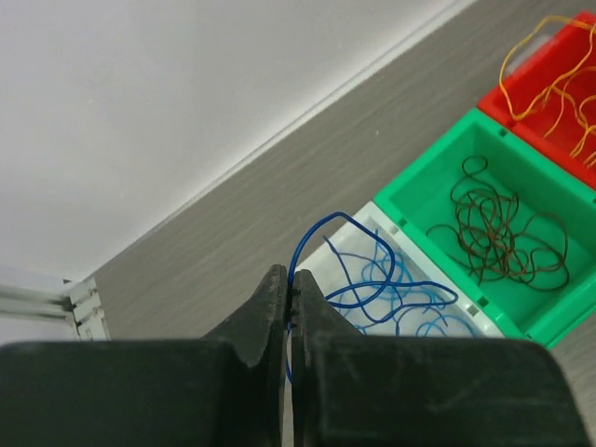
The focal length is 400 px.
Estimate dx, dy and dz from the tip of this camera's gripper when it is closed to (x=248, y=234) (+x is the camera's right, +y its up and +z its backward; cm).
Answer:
(-5.6, 0.6, -33.9)

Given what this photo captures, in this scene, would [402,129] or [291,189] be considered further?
[291,189]

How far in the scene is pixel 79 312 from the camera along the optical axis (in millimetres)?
571

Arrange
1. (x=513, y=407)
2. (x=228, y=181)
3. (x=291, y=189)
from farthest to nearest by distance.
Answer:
(x=228, y=181) → (x=291, y=189) → (x=513, y=407)

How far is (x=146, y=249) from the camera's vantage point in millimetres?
539

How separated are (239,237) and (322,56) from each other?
0.764 feet

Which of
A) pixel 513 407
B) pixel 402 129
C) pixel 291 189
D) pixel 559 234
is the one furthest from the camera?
pixel 291 189

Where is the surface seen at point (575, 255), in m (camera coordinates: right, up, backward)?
(0.243, -0.028, -0.352)

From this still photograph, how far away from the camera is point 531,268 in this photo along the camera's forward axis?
365 millimetres

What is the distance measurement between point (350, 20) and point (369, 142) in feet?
0.439

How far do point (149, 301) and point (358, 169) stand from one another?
0.309 metres

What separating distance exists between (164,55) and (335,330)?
0.364 metres

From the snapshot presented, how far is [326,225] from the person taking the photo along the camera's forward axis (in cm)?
45.4

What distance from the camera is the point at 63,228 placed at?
1.589 ft

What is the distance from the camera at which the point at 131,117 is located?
0.408 metres

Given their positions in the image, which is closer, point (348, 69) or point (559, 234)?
point (559, 234)

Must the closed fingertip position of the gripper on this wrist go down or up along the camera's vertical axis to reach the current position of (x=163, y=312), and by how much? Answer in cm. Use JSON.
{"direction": "down", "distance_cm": 9.2}

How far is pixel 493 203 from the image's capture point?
390 mm

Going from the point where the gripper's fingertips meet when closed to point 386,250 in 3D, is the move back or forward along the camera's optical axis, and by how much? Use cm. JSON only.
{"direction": "forward", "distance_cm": 24.4}

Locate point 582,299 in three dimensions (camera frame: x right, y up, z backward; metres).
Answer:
(0.222, -0.059, -0.312)

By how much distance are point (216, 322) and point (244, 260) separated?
7.9 centimetres

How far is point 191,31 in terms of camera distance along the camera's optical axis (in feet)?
1.203

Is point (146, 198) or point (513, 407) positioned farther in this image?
point (146, 198)

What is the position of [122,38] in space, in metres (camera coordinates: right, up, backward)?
(-0.151, 0.159, -0.343)

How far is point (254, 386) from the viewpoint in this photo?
0.046m

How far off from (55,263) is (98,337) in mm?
115

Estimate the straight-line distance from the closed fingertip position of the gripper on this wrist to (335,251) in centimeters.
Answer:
22.4
